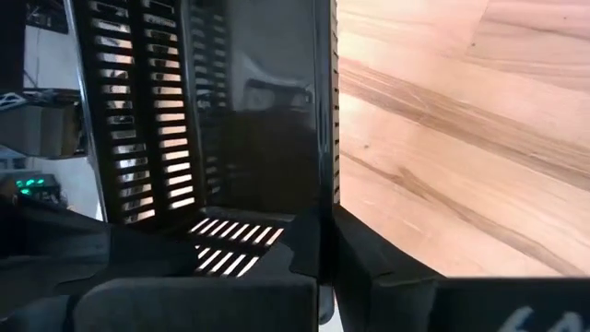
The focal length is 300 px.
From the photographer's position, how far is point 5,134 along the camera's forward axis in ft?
1.161

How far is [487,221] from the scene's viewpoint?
0.603 ft

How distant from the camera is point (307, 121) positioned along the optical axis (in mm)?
146

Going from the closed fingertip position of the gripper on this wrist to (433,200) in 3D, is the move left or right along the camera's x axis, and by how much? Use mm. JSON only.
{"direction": "right", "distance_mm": 83}

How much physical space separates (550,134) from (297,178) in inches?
5.59

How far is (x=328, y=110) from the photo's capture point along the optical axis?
89 mm

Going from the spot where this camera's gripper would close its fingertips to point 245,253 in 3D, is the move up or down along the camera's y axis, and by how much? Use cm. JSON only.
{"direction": "down", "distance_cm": 2.0}

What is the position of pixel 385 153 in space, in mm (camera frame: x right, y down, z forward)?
(66, -11, 225)

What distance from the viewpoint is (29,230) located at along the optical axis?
0.359ft

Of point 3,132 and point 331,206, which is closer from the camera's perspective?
point 331,206

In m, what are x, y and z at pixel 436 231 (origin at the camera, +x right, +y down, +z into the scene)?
(0.095, 0.043, 0.204)

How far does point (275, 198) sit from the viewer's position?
0.520 feet

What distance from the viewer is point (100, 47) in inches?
4.88

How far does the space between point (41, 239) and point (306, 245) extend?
10.4 cm

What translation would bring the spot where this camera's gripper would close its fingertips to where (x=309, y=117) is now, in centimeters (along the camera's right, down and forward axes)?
(-0.4, -4.4, 3.5)

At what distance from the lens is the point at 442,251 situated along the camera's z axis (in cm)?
20.2

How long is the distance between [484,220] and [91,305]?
0.676 ft

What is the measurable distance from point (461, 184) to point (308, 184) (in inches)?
4.31

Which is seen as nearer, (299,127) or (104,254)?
(104,254)

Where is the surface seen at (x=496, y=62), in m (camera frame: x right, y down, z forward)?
(0.119, -0.064, 0.177)

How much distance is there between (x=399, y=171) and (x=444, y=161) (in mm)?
32

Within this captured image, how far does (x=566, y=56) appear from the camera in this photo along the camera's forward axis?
0.157 meters

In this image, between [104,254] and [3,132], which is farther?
[3,132]

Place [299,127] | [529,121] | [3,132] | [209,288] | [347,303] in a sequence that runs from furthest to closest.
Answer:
[3,132], [529,121], [299,127], [347,303], [209,288]

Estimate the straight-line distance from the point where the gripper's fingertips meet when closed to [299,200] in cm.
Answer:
4.5

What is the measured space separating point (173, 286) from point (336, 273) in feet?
0.206

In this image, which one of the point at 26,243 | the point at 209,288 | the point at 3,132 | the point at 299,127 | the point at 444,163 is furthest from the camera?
the point at 3,132
